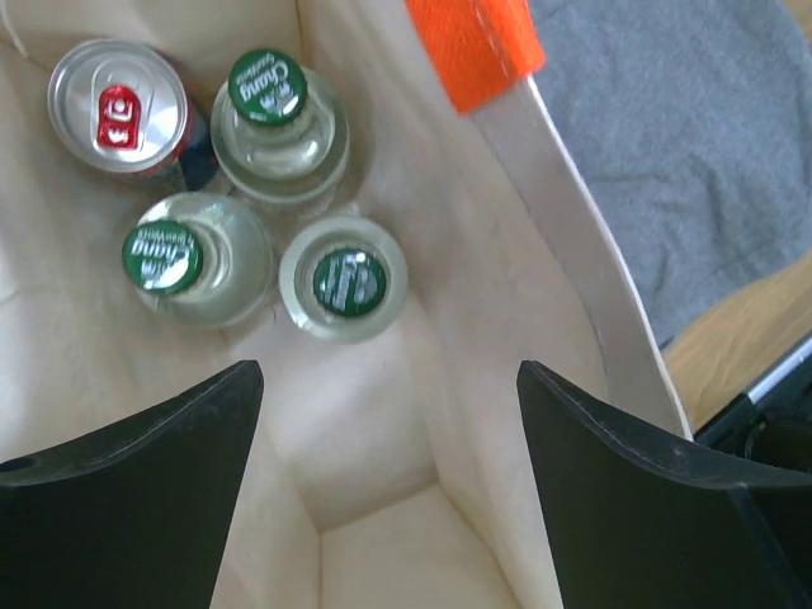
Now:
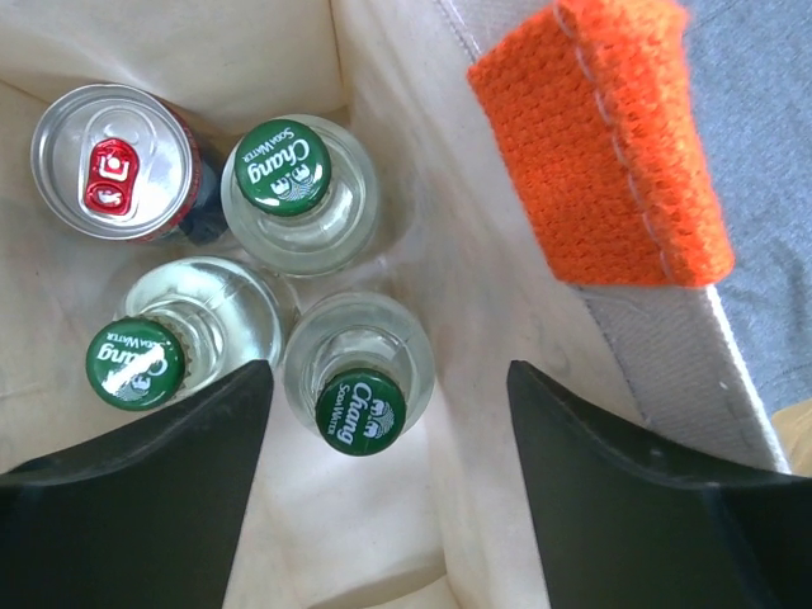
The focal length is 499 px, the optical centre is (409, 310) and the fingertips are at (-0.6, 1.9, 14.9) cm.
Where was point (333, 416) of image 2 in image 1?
[327, 288]
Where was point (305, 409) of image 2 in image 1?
[303, 296]
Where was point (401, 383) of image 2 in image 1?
[381, 263]
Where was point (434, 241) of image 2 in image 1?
[394, 167]
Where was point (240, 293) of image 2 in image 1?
[238, 219]
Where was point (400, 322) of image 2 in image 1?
[375, 233]
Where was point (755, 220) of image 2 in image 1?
[673, 139]
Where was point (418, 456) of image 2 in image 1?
[402, 361]
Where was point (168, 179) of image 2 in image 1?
[166, 120]
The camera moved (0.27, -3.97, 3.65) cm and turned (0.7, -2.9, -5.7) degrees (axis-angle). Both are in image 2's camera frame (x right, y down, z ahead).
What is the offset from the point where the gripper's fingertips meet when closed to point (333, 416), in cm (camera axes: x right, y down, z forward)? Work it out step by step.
Same point in image 1: (327, 288)
Lens distortion: small
Corrected for the turn = (327, 288) rotated by (-0.7, 2.9, 5.7) degrees = (355, 288)
Parallax in y = 288 - 416 = -128 px
Pixels from centre = 288 - 310 = -22 px
Depth = (focal length * move down - pixels from centre * move ahead) / parallax = (499 * (-3.97) - (-22) * 3.65) / (-128) = (-1981.03 - (-80.3)) / (-128) = -1900.73 / (-128) = 14.8 cm
Right of the camera = (x - centre x) * depth / focal length = (333 - 409) * 14.8 / 499 = -2.3 cm
Down from the camera = (y - centre y) * depth / focal length = (416 - 310) * 14.8 / 499 = 3.1 cm
From the fingertips = (right, down, depth) - fingertips = (-2.3, 3.1, 14.8) - (-0.6, 1.9, 14.9) = (-1.7, 1.2, -0.1) cm
Is that point where the fingertips would close? yes
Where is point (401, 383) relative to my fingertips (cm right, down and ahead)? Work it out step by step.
Same point in image 1: (381, 263)
Lens distortion: small
Corrected for the turn = (381, 263) rotated by (-0.7, 2.9, 5.7) degrees = (411, 268)
Parallax in y = 268 - 383 = -115 px
Pixels from centre = 268 - 310 = -42 px
Depth = (focal length * move down - pixels from centre * move ahead) / parallax = (499 * (-3.97) - (-42) * 3.65) / (-115) = (-1981.03 - (-153.3)) / (-115) = -1827.73 / (-115) = 15.9 cm
Right of the camera = (x - centre x) * depth / focal length = (401 - 409) * 15.9 / 499 = -0.3 cm
Down from the camera = (y - centre y) * depth / focal length = (383 - 310) * 15.9 / 499 = 2.3 cm
From the fingertips = (right, down, depth) - fingertips = (-0.3, 2.3, 15.9) - (-0.6, 1.9, 14.9) = (0.3, 0.4, 1.0) cm
Is that point where the fingertips would close? maybe
